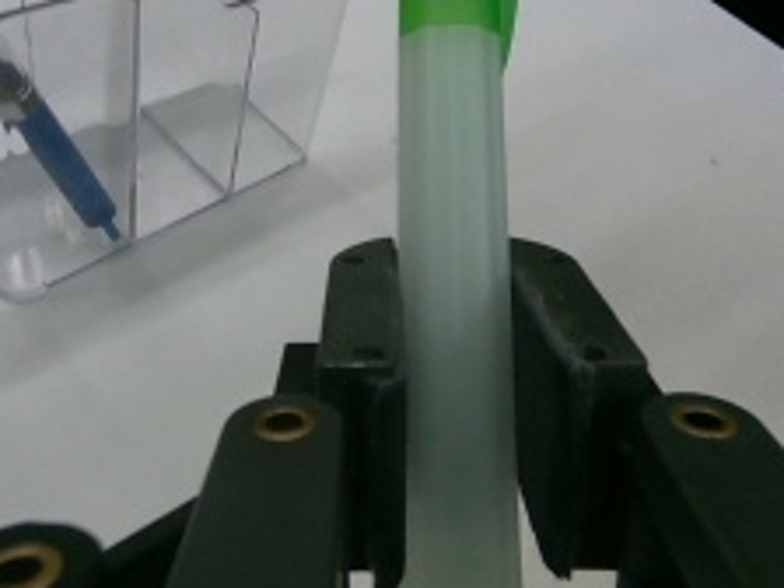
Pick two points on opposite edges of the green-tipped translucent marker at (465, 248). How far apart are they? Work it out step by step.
True span: about 1.4 cm
Endpoints: (397, 248), (509, 248)
Span in the image = 509 - 397 = 112 px
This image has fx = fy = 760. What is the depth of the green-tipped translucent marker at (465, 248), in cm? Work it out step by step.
Distance from the camera = focal length * true span / span in the image = 760 * 1.4 / 112 = 9.5 cm
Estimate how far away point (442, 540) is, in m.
0.08
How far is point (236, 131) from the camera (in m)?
0.26
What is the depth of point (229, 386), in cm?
23.1
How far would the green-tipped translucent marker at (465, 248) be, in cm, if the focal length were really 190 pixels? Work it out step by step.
Distance from the camera = focal length * true span / span in the image = 190 * 1.4 / 112 = 2.4 cm
